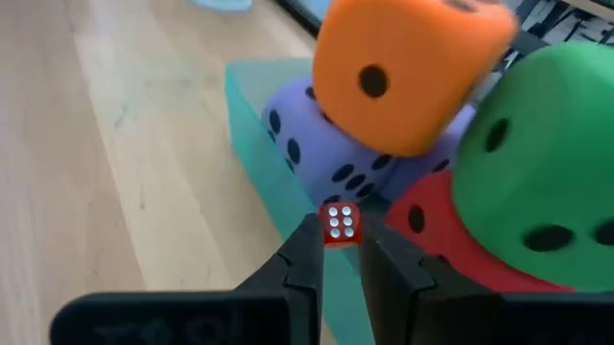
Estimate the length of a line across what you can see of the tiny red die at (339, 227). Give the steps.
Actual size ≈ 1.5 cm
Opposite edges: (338, 201), (341, 245)
Size in pixels = √((341 − 338)² + (245 − 201)²) = 44 px
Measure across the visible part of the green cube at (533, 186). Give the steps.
Actual size ≈ 9.8 cm
Opposite edges: (533, 52), (533, 275)
Size in pixels = 275 − 52 = 223 px
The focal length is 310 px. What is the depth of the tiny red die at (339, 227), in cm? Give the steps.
Distance = focal length × actual size / size in pixels = 310 × 1.5 / 44 = 10.6 cm
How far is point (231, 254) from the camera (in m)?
0.206
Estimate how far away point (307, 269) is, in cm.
6.5
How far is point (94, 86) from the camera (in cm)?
28.0
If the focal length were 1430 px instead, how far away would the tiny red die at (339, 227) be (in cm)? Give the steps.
Distance = focal length × actual size / size in pixels = 1430 × 1.5 / 44 = 48.8 cm
